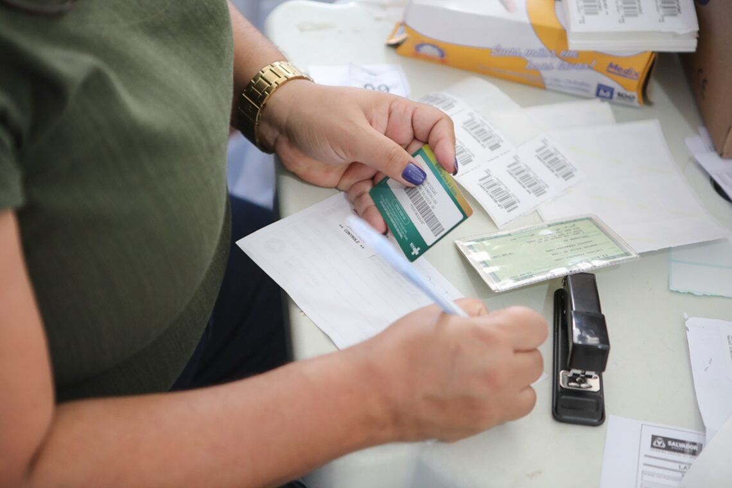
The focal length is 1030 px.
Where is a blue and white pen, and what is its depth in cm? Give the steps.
Location: (400, 263)
Endpoints: (348, 216), (465, 316)
Span in pixels = sqrt((465 - 348)^2 + (316 - 216)^2) = 154 px
Actual span: about 8.7 cm
Distance = focal length * actual span / span in pixels = 1030 * 8.7 / 154 = 58.2 cm
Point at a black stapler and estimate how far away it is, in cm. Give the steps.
Location: (580, 352)
Endpoints: (580, 273), (580, 424)
Span in pixels = 424 - 273 = 151 px
Actual span: about 9.5 cm
Distance = focal length * actual span / span in pixels = 1030 * 9.5 / 151 = 64.8 cm
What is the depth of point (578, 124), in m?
0.846
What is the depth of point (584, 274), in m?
0.685
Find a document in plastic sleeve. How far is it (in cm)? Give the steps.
Location: (544, 252)
Endpoints: (469, 261), (625, 244)
Span in pixels = sqrt((625 - 469)^2 + (261 - 244)^2) = 157 px
Actual span: about 10.9 cm
Distance = focal length * actual span / span in pixels = 1030 * 10.9 / 157 = 71.5 cm
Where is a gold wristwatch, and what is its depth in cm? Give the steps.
Location: (261, 97)
Endpoints: (240, 130), (286, 61)
Span in pixels = sqrt((286 - 240)^2 + (130 - 61)^2) = 83 px
Actual span: about 6.2 cm
Distance = focal length * actual span / span in pixels = 1030 * 6.2 / 83 = 76.9 cm
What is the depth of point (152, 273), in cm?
57.6
